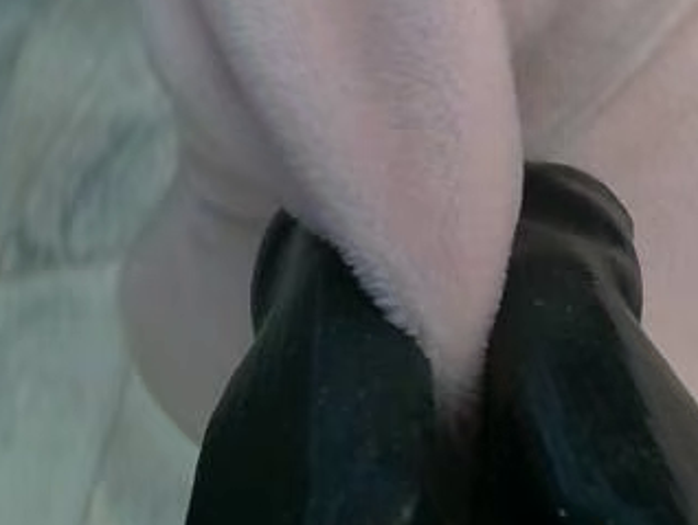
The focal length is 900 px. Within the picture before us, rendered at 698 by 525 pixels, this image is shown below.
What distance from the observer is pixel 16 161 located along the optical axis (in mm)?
702

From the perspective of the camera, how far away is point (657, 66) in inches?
3.76

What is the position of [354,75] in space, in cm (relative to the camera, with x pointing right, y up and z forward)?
(0.0, 1.4, 6.4)

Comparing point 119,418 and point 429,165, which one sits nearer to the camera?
point 429,165

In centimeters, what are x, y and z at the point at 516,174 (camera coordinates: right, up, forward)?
(1.3, 0.7, 6.8)

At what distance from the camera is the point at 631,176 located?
95 mm

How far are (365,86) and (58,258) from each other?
2.182 ft

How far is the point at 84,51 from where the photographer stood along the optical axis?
73.2 cm

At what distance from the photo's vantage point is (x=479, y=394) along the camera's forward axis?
0.209 ft

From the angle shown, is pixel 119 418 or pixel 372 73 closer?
pixel 372 73

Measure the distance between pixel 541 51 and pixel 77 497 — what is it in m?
0.645

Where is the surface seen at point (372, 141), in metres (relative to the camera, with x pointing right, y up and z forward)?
(0.002, 0.009, 0.063)

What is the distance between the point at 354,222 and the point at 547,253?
0.048 ft

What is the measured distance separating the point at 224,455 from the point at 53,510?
2.159 feet

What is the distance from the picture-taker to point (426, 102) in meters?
0.064

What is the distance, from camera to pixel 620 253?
2.88 inches

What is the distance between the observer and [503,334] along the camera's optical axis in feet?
0.203

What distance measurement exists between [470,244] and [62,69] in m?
0.724

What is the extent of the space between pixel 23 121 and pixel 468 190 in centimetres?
71.0

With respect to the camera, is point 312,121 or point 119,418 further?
point 119,418

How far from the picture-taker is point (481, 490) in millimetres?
64
